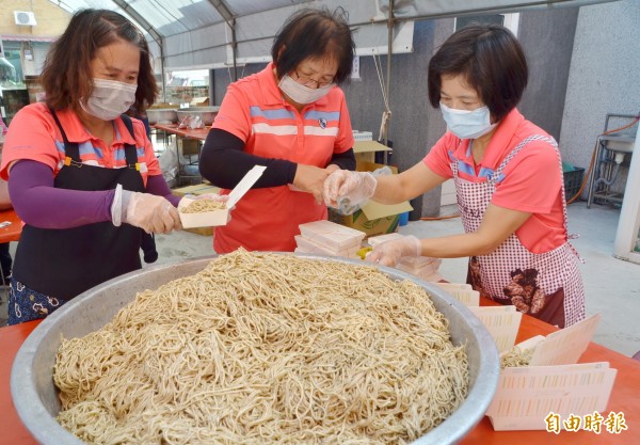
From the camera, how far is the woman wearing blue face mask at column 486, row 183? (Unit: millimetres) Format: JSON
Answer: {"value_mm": 1684}
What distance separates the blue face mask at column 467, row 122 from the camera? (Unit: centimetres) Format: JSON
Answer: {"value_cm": 164.4}
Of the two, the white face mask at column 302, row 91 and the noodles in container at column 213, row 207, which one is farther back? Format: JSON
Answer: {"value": "white face mask"}
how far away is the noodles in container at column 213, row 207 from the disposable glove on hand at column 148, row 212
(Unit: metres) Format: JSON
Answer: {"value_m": 0.196}
